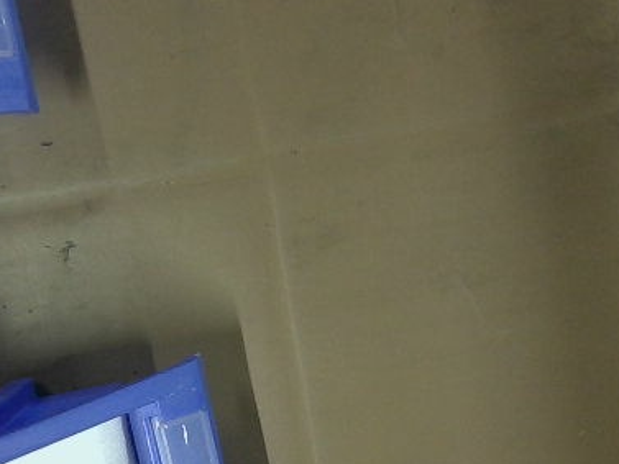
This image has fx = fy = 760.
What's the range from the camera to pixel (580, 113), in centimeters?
44.8cm.
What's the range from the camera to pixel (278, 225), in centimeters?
44.1cm.
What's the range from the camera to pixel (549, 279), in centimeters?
45.4cm.
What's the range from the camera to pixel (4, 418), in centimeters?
37.5cm.
